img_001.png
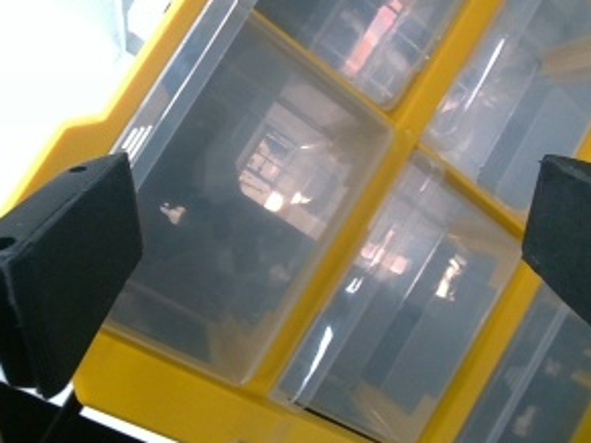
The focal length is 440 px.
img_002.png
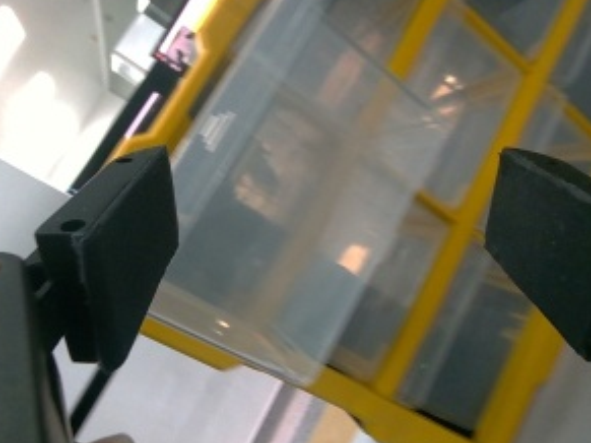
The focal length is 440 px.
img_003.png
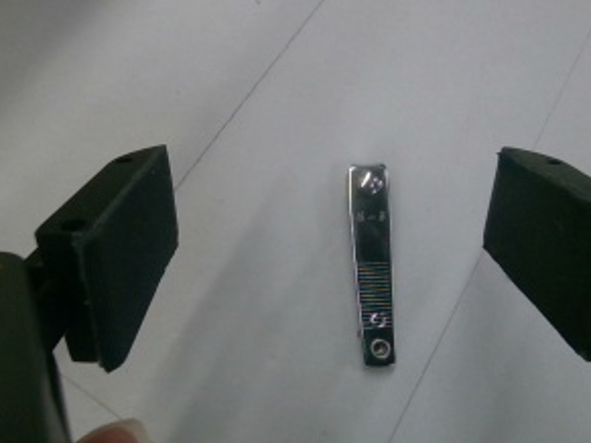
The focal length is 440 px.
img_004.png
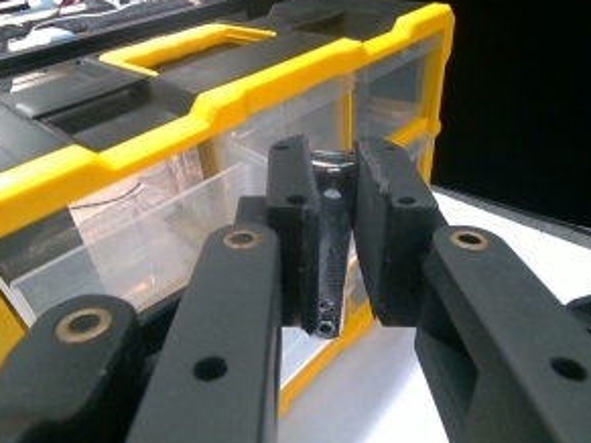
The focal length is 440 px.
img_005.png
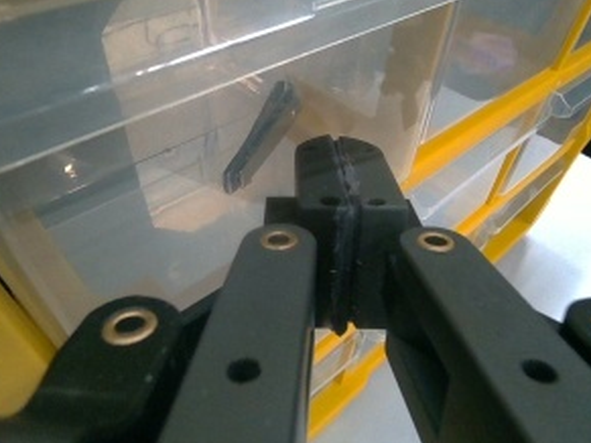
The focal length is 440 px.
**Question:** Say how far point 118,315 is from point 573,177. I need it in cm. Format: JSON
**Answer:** {"estimate_cm": 55.4}

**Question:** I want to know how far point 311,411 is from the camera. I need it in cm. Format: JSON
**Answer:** {"estimate_cm": 28.2}

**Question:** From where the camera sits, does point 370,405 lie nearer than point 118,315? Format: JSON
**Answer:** {"estimate": false}

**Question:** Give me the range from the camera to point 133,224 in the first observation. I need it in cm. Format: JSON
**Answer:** {"estimate_cm": 9.4}

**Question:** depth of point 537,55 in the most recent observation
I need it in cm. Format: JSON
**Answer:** {"estimate_cm": 19.2}

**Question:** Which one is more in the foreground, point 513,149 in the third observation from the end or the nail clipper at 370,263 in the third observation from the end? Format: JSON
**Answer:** {"estimate": "point 513,149 in the third observation from the end"}

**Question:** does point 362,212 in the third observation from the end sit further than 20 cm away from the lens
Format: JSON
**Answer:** {"estimate": false}

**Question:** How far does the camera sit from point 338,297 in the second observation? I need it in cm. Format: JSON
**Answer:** {"estimate_cm": 24.9}

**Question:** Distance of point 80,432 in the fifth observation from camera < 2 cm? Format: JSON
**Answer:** {"estimate": false}

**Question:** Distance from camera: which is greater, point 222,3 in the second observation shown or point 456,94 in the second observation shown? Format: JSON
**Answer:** {"estimate": "point 456,94 in the second observation shown"}

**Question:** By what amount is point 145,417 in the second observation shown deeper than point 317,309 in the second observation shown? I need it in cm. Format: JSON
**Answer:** {"estimate_cm": 126.3}

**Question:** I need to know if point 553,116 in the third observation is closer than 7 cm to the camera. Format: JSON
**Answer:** {"estimate": false}

